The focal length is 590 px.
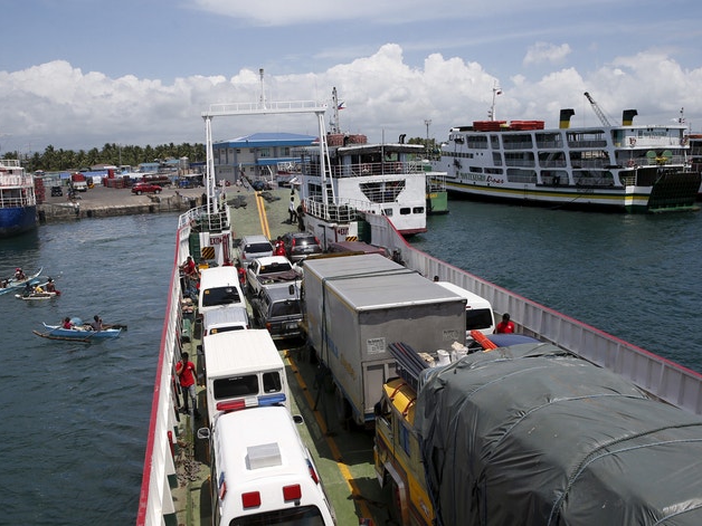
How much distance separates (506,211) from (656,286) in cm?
3462

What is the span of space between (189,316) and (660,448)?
16318mm

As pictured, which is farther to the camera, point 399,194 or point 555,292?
point 399,194

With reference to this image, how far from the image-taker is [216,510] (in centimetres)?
784

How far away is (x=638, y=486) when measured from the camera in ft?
13.7

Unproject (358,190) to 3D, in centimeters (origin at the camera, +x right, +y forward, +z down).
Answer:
(54, 4372, -535)

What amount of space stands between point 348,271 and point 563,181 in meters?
56.1

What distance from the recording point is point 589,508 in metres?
4.35

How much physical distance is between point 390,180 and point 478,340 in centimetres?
3552

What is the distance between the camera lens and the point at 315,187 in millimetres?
46687

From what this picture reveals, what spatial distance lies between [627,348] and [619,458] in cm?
763

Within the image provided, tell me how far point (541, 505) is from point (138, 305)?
94.1ft

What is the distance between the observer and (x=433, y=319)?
10383 millimetres

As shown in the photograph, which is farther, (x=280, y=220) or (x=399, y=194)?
(x=399, y=194)

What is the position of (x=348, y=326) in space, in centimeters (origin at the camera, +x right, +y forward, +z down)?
(-5, 1062, 114)

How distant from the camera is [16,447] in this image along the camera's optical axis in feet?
53.8

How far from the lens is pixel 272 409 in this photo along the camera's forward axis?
8906 mm

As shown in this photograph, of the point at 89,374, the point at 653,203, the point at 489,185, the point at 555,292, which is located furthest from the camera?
the point at 489,185

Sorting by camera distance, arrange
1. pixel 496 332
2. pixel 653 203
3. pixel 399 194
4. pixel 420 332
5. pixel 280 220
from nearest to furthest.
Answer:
pixel 420 332 < pixel 496 332 < pixel 280 220 < pixel 399 194 < pixel 653 203

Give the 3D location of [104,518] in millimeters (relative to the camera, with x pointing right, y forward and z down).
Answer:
(-5378, 12954, 5585)

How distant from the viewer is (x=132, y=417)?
17.7m

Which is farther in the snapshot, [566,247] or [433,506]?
[566,247]

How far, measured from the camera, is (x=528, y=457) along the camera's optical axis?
5098 millimetres
